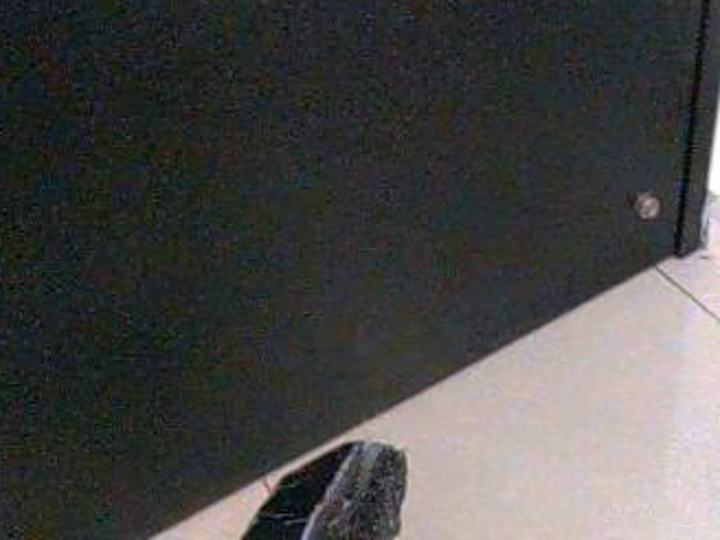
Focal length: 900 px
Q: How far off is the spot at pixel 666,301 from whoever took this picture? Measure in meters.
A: About 1.148 meters
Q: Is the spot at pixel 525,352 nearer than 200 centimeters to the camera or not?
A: Yes
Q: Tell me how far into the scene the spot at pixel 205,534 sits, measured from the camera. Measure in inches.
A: About 40.1 inches
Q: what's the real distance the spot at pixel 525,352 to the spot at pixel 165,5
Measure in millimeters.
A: About 629 millimeters
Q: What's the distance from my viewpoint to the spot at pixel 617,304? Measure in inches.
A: About 45.6 inches
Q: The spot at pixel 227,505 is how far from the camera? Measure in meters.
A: About 1.042 meters
